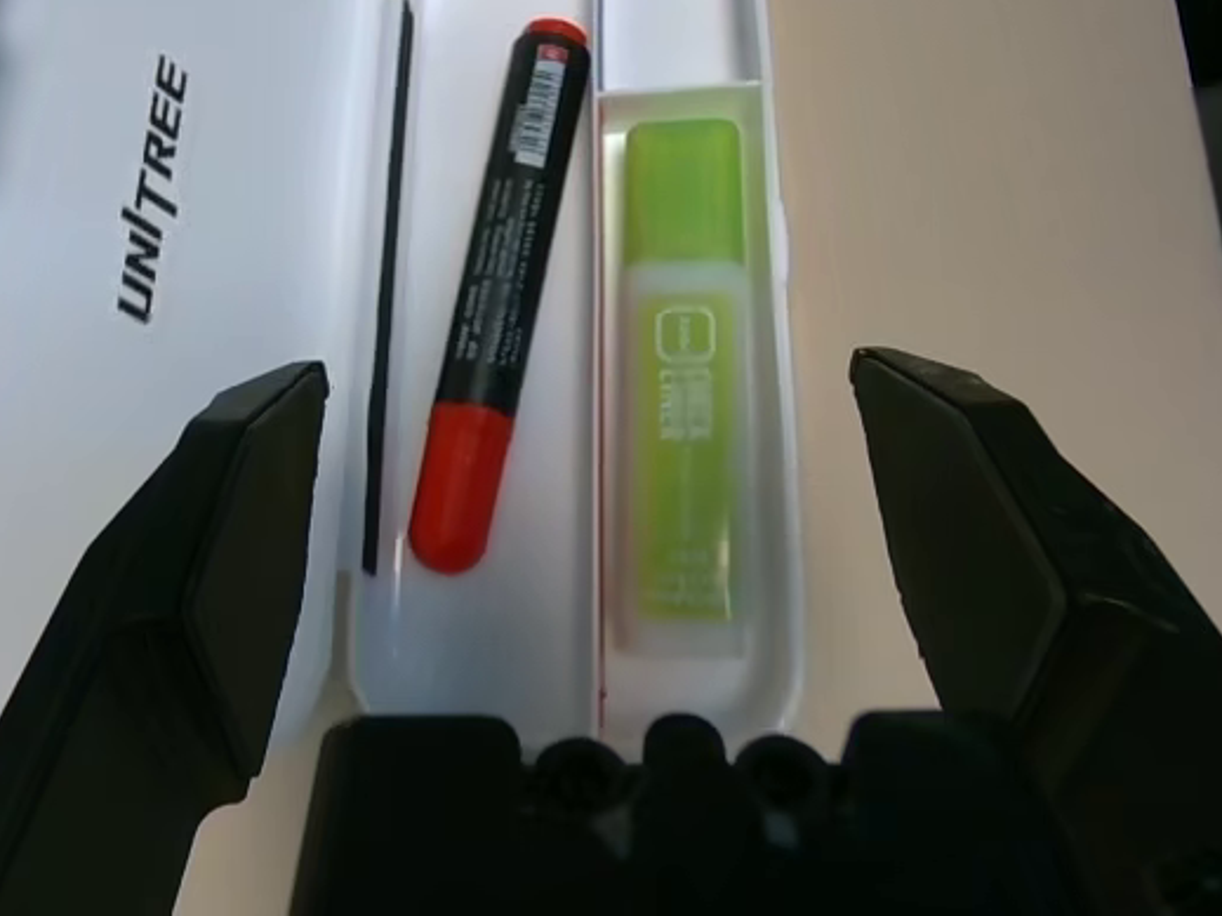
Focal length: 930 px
Checking: how far is the light-green strip located at 686,377 from my camera right now?
[A] 45 millimeters
[B] 185 millimeters
[C] 91 millimeters
B
How far into the scene is the pencil case located at 123,257, counting from the camera?
[A] 745 millimeters
[B] 165 millimeters
[C] 351 millimeters
B
Length of the red marker located at 493,302 (longest side)?
[A] 125 millimeters
[B] 207 millimeters
A
Estimate the red marker located at 493,302's real width, not how big it looks in the image.
17 millimeters.
